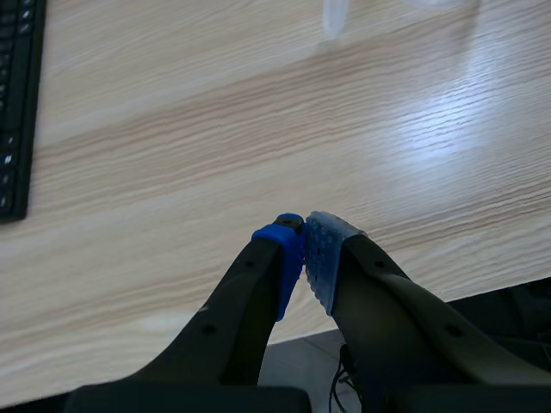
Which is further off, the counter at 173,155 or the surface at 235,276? I think the counter at 173,155.
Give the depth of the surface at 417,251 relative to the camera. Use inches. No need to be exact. That's 8 inches.
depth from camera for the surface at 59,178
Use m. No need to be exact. The surface at 59,178 sits about 0.28 meters away.
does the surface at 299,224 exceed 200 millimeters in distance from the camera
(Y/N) N.
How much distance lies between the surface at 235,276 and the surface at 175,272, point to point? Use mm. Estimated: 168 millimeters.
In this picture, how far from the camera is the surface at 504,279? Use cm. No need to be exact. 19 centimeters, roughly.
